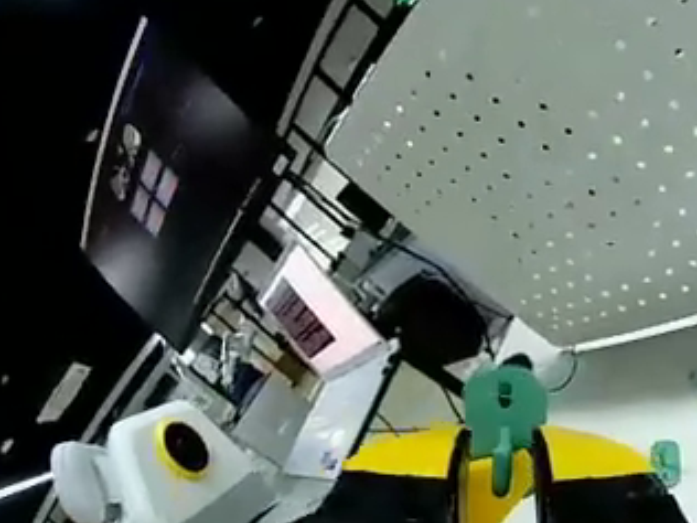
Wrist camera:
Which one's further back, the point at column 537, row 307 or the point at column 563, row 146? The point at column 537, row 307 is more distant.
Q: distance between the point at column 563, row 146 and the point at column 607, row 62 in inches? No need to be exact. Roughly 3 inches in a straight line.
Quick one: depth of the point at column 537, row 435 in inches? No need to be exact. The point at column 537, row 435 sits about 4 inches away.
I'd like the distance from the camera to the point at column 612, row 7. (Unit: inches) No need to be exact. Around 8 inches.
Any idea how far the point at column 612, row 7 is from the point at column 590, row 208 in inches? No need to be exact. Somewhere around 7 inches.
